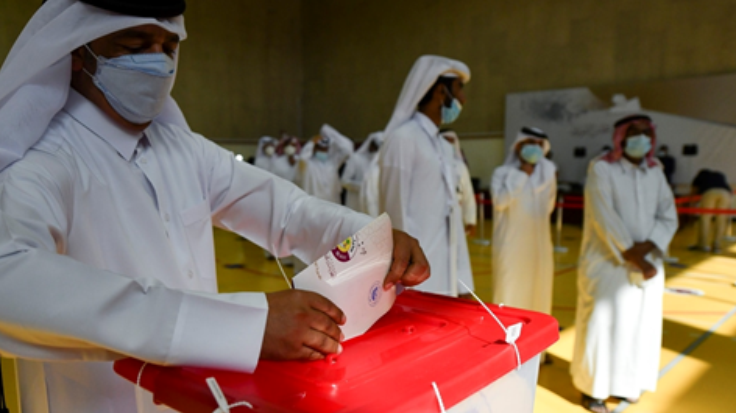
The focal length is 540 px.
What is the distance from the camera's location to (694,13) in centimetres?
1029

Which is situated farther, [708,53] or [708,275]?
[708,53]

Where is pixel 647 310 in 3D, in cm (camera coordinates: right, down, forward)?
(160, 60, 326)

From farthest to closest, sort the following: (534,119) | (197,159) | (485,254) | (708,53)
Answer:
(534,119) > (708,53) > (485,254) > (197,159)

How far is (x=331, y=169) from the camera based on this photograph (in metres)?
8.15

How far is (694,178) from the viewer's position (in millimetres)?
9684

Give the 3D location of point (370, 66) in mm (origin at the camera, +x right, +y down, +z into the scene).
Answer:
(44, -3921, 14943)

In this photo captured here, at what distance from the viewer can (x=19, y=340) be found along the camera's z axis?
27.7 inches

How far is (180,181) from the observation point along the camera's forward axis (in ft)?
4.09

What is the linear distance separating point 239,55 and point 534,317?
15183mm

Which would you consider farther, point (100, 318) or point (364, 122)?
point (364, 122)

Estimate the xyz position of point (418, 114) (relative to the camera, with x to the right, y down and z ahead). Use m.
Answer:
(0.31, -0.57, 3.32)

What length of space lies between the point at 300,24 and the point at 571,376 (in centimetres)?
1511

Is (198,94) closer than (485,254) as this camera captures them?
No

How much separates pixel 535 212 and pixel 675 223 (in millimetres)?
1074

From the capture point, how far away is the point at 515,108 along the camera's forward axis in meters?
12.3

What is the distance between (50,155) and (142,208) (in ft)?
0.69

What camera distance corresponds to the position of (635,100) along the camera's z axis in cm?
1083

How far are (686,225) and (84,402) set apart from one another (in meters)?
11.4

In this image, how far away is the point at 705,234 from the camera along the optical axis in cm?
813

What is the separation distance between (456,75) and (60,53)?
2.65m

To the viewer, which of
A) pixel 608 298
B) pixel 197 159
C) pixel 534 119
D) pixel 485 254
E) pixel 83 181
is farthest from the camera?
pixel 534 119

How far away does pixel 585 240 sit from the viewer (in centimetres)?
354
